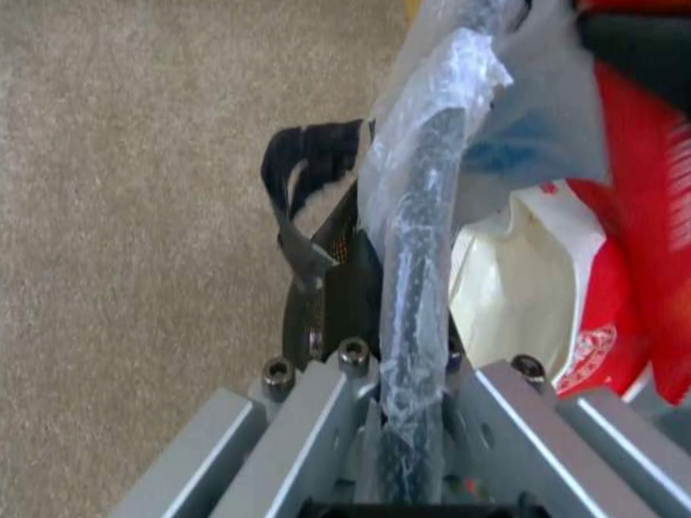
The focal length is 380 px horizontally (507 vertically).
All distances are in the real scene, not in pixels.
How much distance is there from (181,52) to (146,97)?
69 mm

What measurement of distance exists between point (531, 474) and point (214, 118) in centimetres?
47.5

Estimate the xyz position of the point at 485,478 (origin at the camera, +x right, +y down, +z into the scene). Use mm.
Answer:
(32, 38, 87)

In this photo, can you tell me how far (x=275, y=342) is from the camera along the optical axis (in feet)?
1.354

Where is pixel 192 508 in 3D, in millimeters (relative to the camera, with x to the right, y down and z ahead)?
(-27, 33, 65)

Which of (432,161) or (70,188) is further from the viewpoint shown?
(70,188)

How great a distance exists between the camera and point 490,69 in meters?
0.118

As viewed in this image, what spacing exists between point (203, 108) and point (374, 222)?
1.347 feet

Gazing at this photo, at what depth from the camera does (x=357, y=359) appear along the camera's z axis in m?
0.100

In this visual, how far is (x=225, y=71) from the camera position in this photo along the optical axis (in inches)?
19.45

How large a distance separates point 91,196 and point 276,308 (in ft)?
0.732

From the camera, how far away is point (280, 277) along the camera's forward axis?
1.429ft

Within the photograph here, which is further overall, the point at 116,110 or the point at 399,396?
the point at 116,110

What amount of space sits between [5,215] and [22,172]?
1.56 inches

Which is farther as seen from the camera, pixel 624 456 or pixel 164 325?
pixel 164 325

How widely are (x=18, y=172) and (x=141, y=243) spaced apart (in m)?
0.144

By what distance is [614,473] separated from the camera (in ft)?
0.216

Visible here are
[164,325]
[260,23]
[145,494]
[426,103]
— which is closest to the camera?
[145,494]

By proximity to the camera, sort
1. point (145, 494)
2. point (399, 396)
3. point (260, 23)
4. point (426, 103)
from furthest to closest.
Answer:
point (260, 23) > point (426, 103) > point (399, 396) > point (145, 494)

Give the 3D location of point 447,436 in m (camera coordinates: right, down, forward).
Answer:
(0.026, 0.034, 0.097)

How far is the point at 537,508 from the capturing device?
0.068m

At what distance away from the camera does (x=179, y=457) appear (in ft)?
0.230

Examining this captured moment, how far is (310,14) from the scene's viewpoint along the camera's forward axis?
1.829 ft
